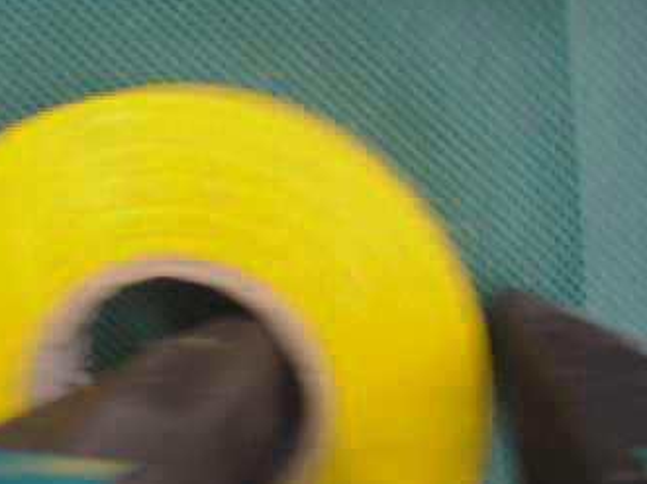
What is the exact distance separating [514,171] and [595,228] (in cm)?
1.3

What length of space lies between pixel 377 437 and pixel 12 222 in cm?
5.0

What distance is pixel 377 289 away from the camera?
14.6 centimetres

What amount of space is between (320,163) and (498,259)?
0.116 ft

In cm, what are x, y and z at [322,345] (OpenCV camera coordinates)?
(0.0, 1.2, 14.7)

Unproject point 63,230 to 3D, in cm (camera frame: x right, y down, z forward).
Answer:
(-3.0, -0.1, 14.6)

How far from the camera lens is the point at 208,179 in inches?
5.66

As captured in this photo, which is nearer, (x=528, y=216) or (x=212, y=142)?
(x=212, y=142)

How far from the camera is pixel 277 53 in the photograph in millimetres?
164

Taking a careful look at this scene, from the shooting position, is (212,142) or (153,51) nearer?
(212,142)

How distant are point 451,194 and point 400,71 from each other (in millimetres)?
18

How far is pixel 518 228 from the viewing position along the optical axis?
166mm

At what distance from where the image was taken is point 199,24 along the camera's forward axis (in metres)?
0.164

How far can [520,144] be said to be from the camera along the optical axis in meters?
0.164

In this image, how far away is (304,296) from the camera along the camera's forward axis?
14.6cm

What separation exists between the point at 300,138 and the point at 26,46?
4.5 centimetres

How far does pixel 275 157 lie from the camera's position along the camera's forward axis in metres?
0.144

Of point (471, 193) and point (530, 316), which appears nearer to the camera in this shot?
point (530, 316)

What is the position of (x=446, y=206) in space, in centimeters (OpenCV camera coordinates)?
(1.7, -0.5, 16.6)

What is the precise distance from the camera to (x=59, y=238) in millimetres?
146
